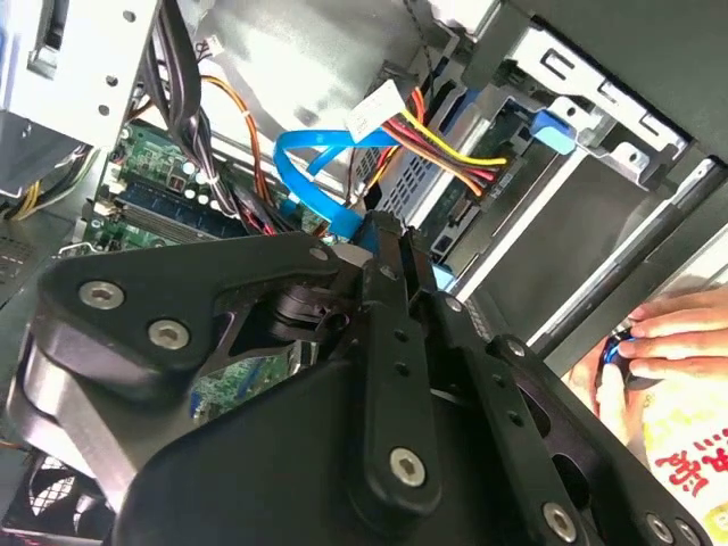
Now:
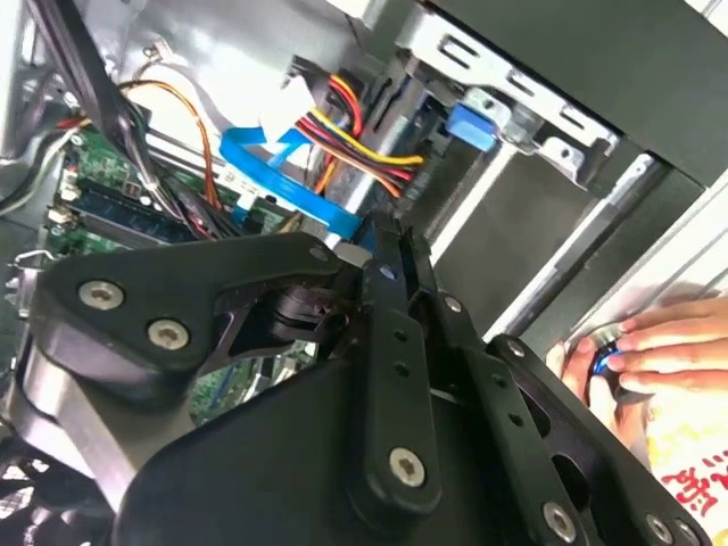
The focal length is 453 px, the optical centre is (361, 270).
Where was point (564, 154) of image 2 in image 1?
[632, 157]
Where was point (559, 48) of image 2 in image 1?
[649, 62]
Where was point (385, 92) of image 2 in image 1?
[449, 94]
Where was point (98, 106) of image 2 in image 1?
[184, 103]
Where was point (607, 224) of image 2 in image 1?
[668, 222]
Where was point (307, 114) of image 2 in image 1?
[396, 115]
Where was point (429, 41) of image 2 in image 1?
[533, 54]
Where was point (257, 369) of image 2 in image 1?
[296, 359]
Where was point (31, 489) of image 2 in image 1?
[71, 478]
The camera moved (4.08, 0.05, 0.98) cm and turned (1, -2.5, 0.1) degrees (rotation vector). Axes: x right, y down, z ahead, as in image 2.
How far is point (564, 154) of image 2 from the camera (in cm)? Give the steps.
Same point in image 1: (632, 157)
Lens distortion: small
Without the rotation = (632, 157) rotated by (-1, 2.5, -0.1) degrees = (658, 162)
Shift in x = 658 - 564 = 94 px
Pixels from centre = 658 - 361 = 297 px
Depth = (focal length * move right - pixels from centre * move ahead) / shift = (453 * 4.08 - 297 * 0.98) / 94 = (1848.24 - 291.06) / 94 = 1557.18 / 94 = 16.6 cm
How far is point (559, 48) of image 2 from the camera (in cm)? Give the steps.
Same point in image 1: (649, 62)
Lens distortion: small
Without the rotation = (649, 62) rotated by (-1, 2.5, -0.1) degrees = (675, 65)
Shift in x = 675 - 559 = 116 px
Pixels from centre = 675 - 361 = 314 px
Depth = (focal length * move right - pixels from centre * move ahead) / shift = (453 * 4.08 - 314 * 0.98) / 116 = (1848.24 - 307.72) / 116 = 1540.52 / 116 = 13.3 cm
